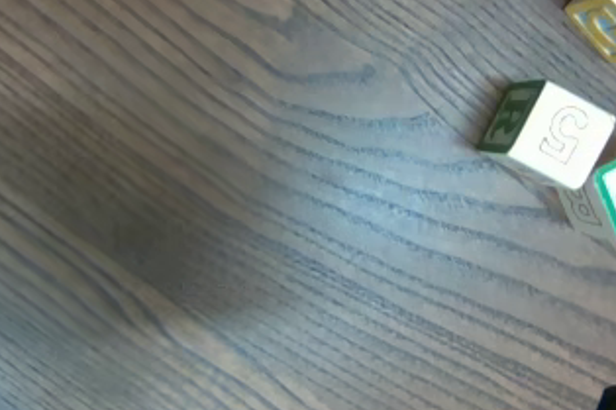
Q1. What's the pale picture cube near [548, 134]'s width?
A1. around 3.9 centimeters

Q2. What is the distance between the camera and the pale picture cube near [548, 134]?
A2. around 22.5 centimeters

